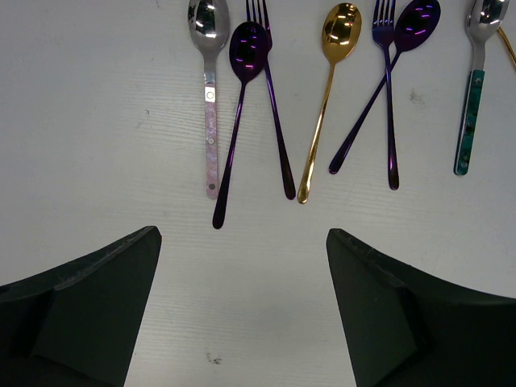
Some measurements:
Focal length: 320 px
Input: Which is farther from the robot gripper's fingertips: the purple fork @ (289,187), or the purple spoon @ (418,20)?
Output: purple spoon
Input: Which lateral side of the gold spoon @ (343,24), as seen in the photo, are the fingertips on?
Output: left
Input: Which way does the gold spoon @ (343,24) have to go in the picture to reach the purple fork @ (289,187)? Up or down?
Output: down
